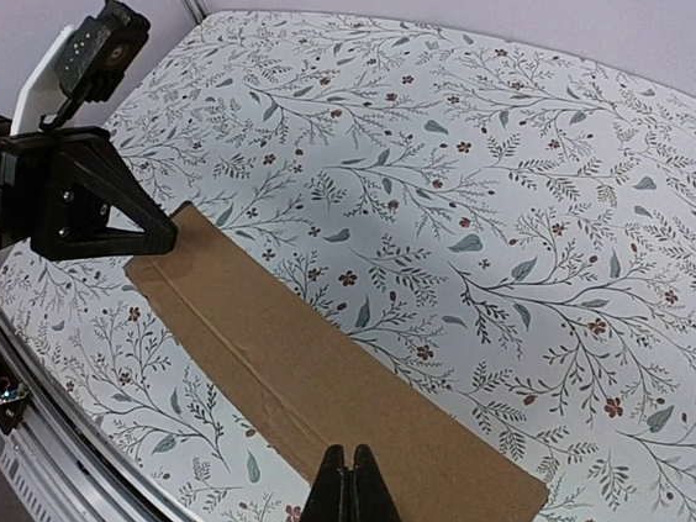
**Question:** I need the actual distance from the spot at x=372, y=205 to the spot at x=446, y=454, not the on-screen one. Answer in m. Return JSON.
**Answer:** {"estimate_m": 0.318}

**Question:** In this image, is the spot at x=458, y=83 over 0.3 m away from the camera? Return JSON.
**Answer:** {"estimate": true}

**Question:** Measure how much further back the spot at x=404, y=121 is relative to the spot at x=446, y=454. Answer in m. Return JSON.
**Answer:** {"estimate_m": 0.333}

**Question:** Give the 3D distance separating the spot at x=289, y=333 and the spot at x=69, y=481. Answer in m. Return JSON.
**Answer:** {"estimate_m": 0.398}

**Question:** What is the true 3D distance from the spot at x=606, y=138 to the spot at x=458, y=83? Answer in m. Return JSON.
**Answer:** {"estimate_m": 0.203}

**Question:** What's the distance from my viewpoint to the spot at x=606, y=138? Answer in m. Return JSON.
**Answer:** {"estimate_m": 0.420}

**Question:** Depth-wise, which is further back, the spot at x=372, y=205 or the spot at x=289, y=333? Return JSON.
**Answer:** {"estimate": "spot at x=372, y=205"}

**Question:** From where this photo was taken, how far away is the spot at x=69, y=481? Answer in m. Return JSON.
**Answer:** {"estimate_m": 0.363}

